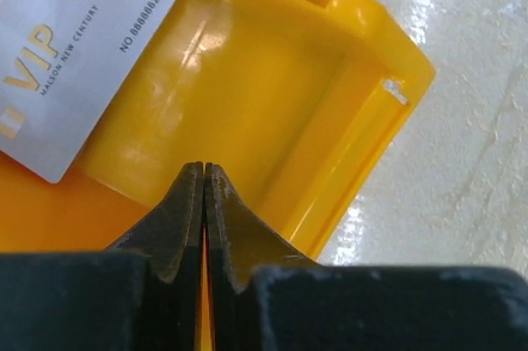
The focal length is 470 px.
Operator: is the yellow bin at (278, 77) left of the jaws
Robot: Nope
Operator: In gripper-forward terms, how far away is the yellow bin from the tips? A rough figure will do.
Robot: About 57mm
